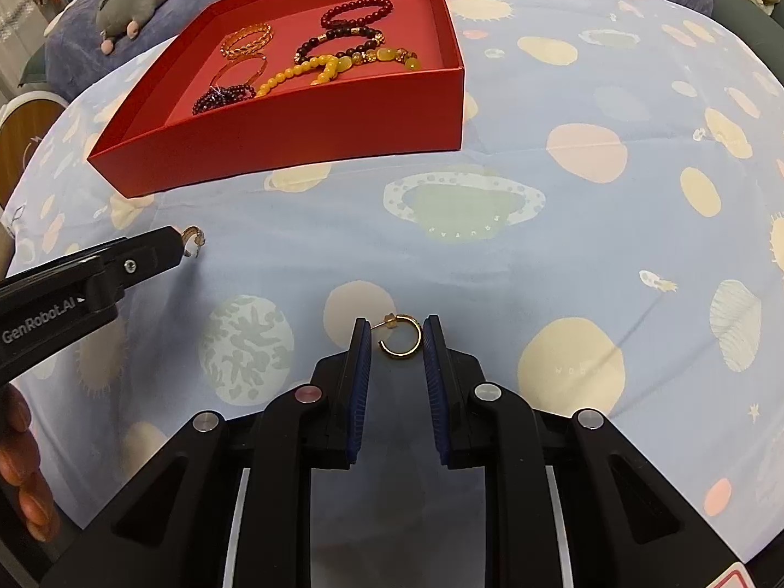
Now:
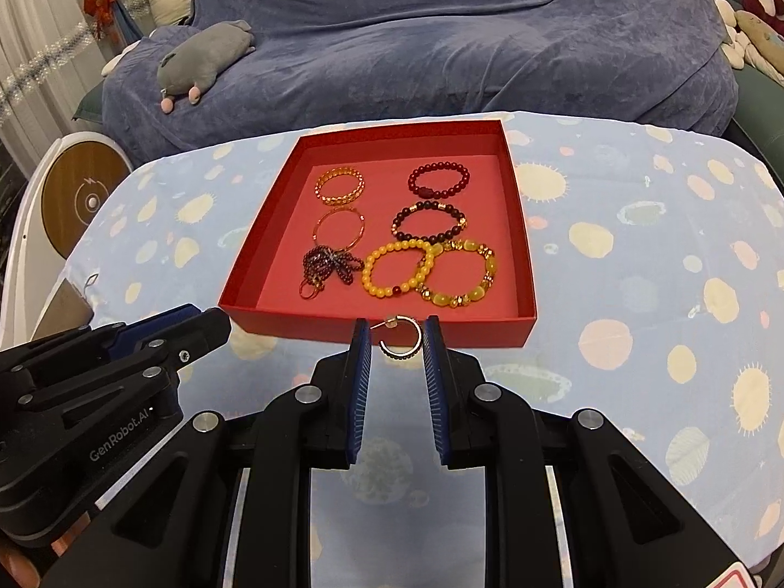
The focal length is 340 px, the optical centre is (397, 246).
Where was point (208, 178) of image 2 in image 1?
[128, 80]
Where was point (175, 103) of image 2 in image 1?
[115, 43]
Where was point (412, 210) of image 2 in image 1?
[321, 39]
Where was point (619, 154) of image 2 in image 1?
out of view
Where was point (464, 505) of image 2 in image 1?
[379, 405]
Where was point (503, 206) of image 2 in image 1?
[432, 24]
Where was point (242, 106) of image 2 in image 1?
[179, 29]
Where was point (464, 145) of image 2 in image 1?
out of view
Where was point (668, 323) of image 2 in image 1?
[669, 140]
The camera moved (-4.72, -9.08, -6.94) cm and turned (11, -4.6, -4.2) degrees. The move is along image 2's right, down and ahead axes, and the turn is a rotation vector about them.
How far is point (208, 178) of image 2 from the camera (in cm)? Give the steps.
Match in image 1: (128, 80)
Lens distortion: too large to triangulate
Depth ≈ 47.1 cm
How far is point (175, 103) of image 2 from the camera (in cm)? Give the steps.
Match in image 1: (115, 43)
Lens distortion: too large to triangulate
Depth ≈ 92.2 cm
